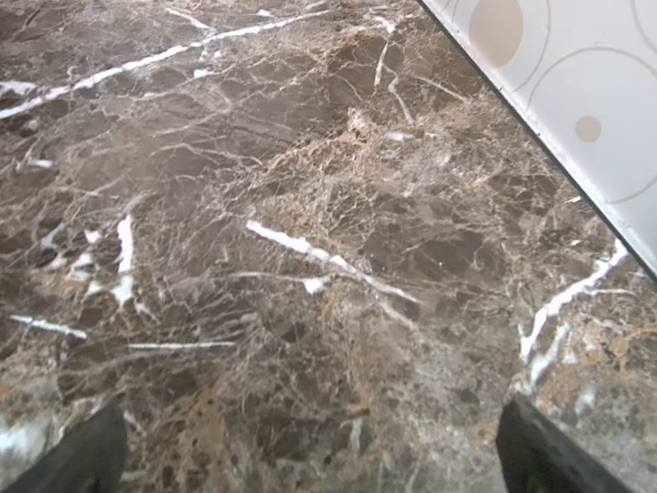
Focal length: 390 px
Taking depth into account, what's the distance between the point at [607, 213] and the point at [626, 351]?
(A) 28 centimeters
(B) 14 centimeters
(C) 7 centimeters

(B) 14 centimeters

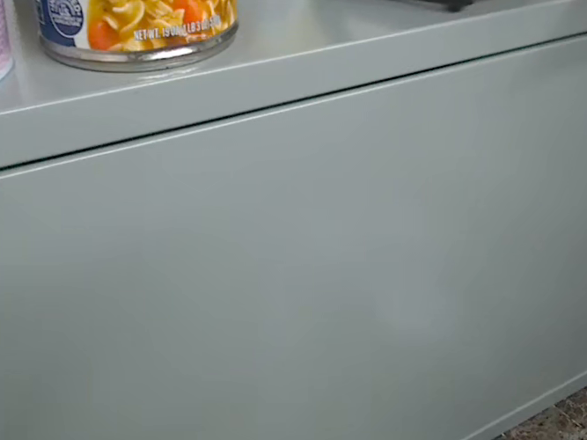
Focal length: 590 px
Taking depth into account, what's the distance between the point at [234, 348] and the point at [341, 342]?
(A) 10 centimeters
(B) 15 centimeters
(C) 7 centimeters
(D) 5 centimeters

(C) 7 centimeters

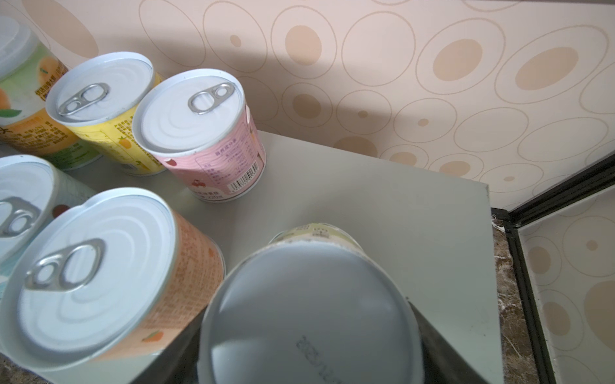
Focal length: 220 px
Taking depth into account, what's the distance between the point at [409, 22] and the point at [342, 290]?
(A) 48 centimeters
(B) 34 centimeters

(B) 34 centimeters

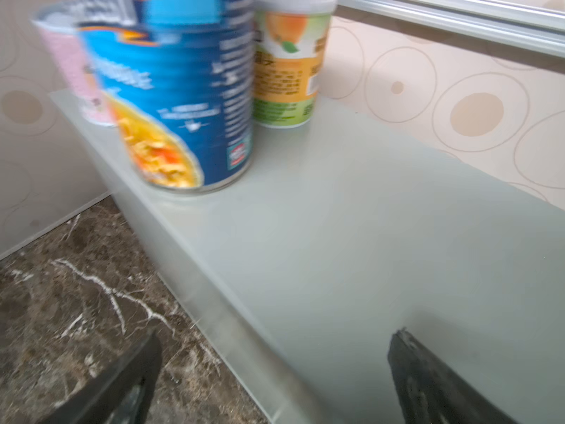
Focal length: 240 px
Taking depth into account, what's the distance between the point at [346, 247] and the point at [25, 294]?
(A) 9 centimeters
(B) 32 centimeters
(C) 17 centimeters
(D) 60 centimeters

(D) 60 centimeters

